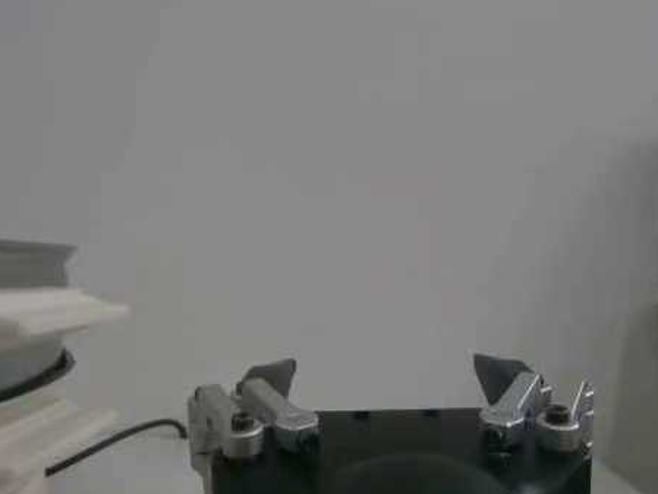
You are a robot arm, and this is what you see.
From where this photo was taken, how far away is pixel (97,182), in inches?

~21.8 in.

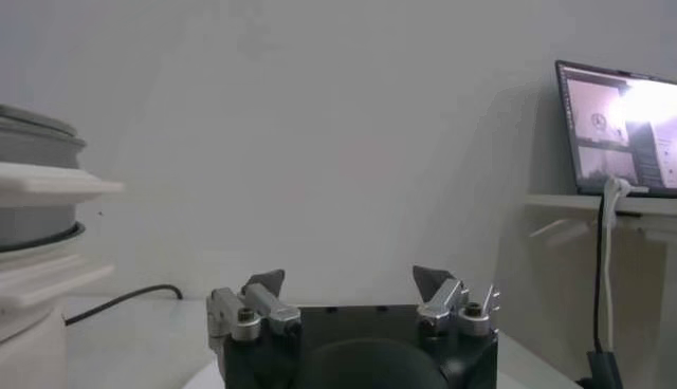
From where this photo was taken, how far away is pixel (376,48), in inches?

~22.9 in.

